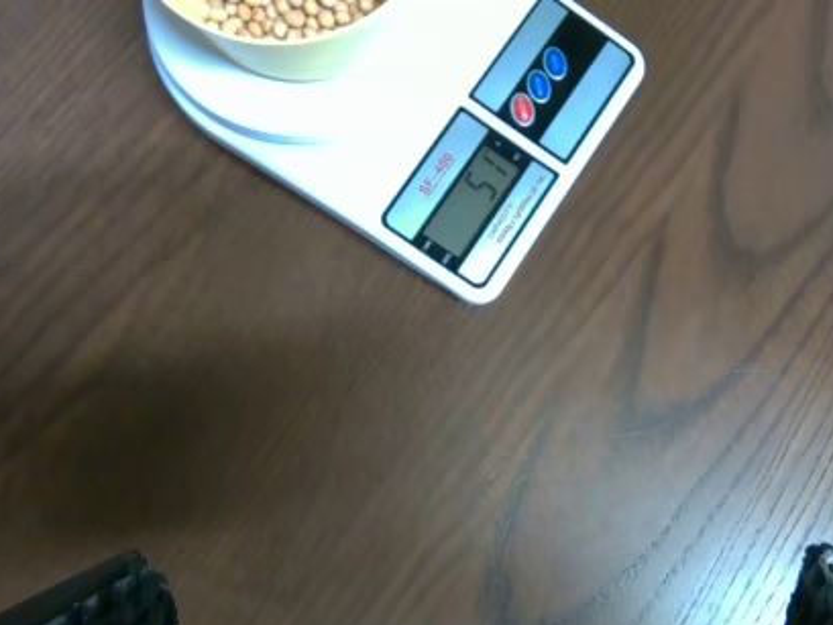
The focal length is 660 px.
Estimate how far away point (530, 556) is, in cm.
29.3
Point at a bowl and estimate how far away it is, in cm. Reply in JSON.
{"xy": [296, 60], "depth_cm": 25.1}
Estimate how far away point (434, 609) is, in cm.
28.8
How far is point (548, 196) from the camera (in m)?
0.307
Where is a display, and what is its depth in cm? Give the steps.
Pixel: (485, 182)
Edge pixels: (439, 246), (503, 156)
Size in pixels = √((503 − 439)² + (246 − 156)²) = 110 px
True size ≈ 5.2 cm
Distance = focal length × true size / size in pixels = 660 × 5.2 / 110 = 31.2 cm
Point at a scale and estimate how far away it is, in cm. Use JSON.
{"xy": [434, 145], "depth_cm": 30.1}
